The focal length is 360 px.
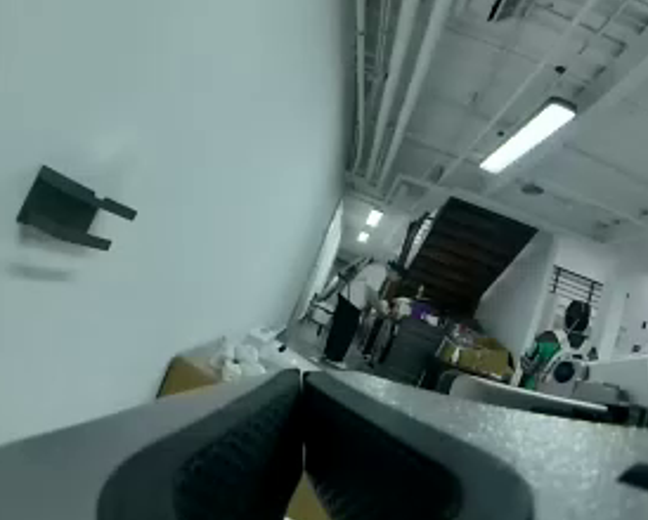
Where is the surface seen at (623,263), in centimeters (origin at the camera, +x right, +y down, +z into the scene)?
(369.1, 16.2, 379.7)

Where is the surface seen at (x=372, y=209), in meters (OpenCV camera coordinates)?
(0.731, -0.751, 5.281)

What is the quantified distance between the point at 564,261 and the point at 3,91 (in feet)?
17.329

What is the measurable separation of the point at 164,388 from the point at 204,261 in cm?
52.6

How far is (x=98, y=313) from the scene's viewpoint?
0.747 m

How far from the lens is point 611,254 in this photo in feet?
13.446

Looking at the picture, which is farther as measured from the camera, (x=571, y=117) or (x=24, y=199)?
(x=571, y=117)

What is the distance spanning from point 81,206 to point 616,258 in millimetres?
5345

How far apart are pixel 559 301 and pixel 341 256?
3.055m

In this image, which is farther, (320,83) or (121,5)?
(320,83)

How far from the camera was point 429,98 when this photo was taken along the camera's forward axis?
2802mm

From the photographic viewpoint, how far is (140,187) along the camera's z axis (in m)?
0.716

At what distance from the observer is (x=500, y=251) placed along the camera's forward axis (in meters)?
4.624

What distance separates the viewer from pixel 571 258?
4.230 meters

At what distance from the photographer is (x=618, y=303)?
376.2 cm

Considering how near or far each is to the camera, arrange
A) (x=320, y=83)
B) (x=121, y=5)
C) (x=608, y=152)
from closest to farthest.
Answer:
1. (x=121, y=5)
2. (x=320, y=83)
3. (x=608, y=152)

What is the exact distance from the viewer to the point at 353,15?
184.2 centimetres

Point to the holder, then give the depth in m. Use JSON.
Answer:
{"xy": [69, 209], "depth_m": 0.532}
